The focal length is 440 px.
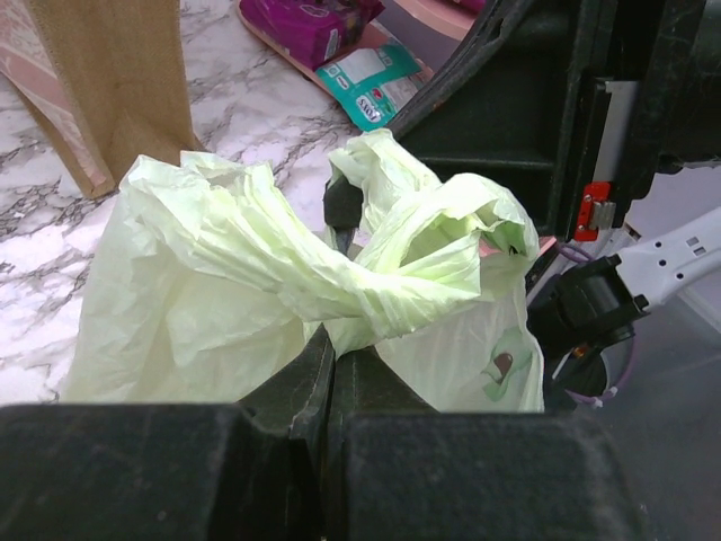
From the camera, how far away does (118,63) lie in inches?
16.09

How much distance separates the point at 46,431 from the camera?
3.3 centimetres

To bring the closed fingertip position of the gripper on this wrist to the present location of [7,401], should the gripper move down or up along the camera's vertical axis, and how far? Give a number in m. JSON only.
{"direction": "down", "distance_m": 0.083}

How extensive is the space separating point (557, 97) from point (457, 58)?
0.038 metres

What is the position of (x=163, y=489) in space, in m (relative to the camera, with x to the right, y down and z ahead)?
(-0.014, 0.015, 0.030)

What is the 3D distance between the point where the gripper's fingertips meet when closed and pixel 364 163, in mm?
57

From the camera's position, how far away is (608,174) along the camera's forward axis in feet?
0.435

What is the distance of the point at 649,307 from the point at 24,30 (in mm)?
573

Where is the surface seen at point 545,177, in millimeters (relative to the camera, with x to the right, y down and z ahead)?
(59, -32, 143)

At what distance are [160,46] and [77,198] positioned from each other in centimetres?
18.0

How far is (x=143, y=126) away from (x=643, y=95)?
48.1 cm

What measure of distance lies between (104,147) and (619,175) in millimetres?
472

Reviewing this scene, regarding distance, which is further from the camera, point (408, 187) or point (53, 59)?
point (53, 59)

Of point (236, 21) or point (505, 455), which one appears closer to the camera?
point (505, 455)

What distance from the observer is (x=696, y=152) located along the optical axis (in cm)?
15.1

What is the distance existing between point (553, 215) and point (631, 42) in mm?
53

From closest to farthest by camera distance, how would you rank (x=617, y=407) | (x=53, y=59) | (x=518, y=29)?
1. (x=518, y=29)
2. (x=53, y=59)
3. (x=617, y=407)

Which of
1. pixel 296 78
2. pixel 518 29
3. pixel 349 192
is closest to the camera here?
pixel 518 29

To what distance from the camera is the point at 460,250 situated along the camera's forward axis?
0.327 feet

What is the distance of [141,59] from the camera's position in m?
0.410

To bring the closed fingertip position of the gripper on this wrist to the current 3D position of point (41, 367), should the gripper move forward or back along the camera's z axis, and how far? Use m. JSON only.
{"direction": "forward", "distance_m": 0.223}

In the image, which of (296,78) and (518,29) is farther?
(296,78)

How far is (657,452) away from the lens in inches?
21.18

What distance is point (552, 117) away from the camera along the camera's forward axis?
13.7 centimetres

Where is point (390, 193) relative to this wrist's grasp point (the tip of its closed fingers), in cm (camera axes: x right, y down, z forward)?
(1.4, -4.4, -1.6)

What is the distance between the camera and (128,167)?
469 millimetres

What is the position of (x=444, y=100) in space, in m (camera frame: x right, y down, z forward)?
(0.026, -0.057, 0.142)
